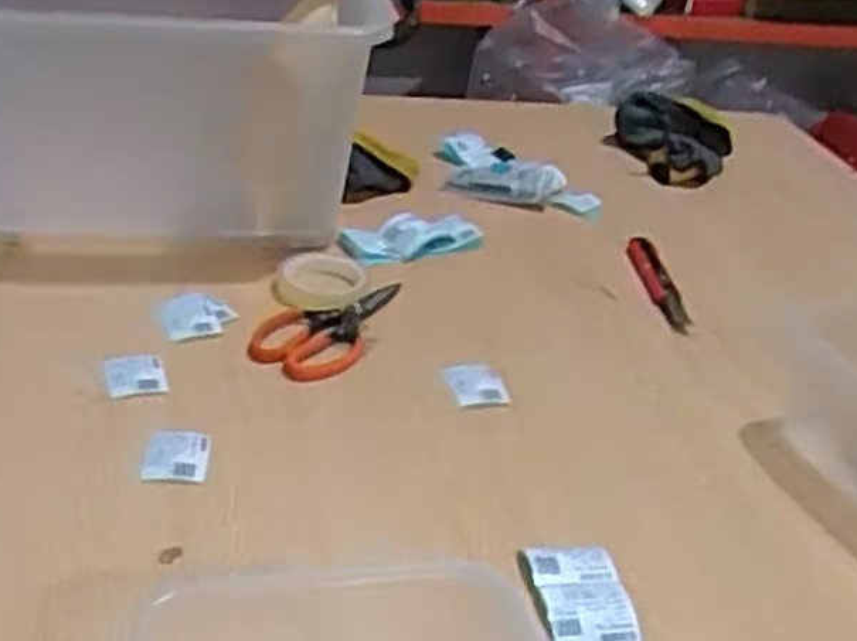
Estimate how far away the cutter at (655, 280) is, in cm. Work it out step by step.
Edges: (631, 237), (686, 334)
Actual span across the view ≈ 12.4 cm
Apparent span = √((686 - 631)² + (334 - 237)²) = 112 px
Focal length ≈ 1060 px
Depth = focal length · actual span / apparent span = 1060 · 12.4 / 112 = 117.4 cm
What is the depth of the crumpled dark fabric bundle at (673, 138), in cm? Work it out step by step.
Edges: (613, 138), (732, 138)
Actual span across the view ≈ 16.7 cm
Apparent span = 732 - 613 = 119 px
Depth = focal length · actual span / apparent span = 1060 · 16.7 / 119 = 148.8 cm
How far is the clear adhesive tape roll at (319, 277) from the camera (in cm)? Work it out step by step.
Edges: (273, 278), (366, 278)
Actual span across the view ≈ 9.7 cm
Apparent span = 366 - 273 = 93 px
Depth = focal length · actual span / apparent span = 1060 · 9.7 / 93 = 110.6 cm
